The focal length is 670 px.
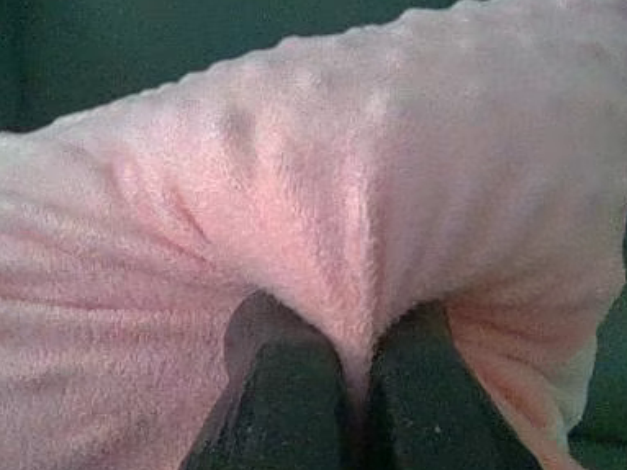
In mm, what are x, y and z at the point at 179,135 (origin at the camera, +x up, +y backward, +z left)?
(17, -114, 23)

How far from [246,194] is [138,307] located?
0.03 metres

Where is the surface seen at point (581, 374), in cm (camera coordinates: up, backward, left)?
(-2.8, -13.5, -5.4)

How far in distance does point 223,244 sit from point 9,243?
4.6cm

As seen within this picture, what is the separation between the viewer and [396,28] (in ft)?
0.47

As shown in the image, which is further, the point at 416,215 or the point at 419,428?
the point at 416,215

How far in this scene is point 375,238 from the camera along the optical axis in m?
0.09

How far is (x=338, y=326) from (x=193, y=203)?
3.7 cm

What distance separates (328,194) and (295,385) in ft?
0.10

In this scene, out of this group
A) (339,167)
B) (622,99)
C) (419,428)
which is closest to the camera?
(419,428)

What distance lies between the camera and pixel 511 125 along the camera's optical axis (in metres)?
0.11

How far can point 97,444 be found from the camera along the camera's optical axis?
9.9 centimetres

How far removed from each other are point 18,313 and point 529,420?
8.9 cm

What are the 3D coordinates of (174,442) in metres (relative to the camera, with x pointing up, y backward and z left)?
(-0.032, -0.099, 0.021)

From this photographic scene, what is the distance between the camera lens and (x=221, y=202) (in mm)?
101

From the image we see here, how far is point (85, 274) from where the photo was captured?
0.12m

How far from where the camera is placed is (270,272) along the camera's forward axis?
0.09 metres

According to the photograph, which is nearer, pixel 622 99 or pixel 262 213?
pixel 262 213

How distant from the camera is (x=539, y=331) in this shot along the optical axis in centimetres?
12.3

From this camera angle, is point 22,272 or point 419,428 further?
point 22,272

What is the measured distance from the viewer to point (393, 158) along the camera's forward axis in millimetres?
93

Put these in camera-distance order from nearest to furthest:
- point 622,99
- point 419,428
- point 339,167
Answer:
1. point 419,428
2. point 339,167
3. point 622,99

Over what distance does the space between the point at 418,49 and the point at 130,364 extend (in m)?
0.08
